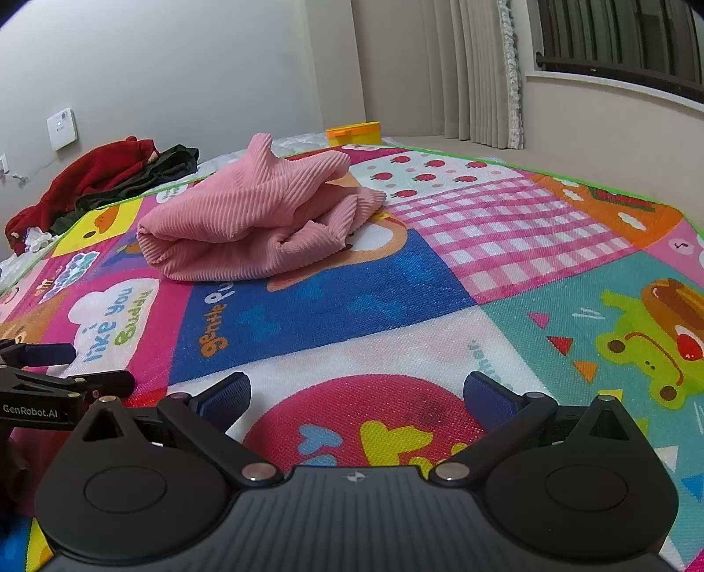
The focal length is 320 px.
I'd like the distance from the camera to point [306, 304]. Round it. Point [306, 304] sits about 21cm away.
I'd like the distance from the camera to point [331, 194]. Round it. Point [331, 194] sits about 27cm away.
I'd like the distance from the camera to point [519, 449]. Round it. Point [519, 449] sits about 6cm away.
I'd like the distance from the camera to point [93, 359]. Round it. Point [93, 359] sits about 20cm away.
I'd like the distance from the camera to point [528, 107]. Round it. Point [528, 107] sits about 112cm away.
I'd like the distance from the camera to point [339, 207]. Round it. Point [339, 207] sits about 27cm away.
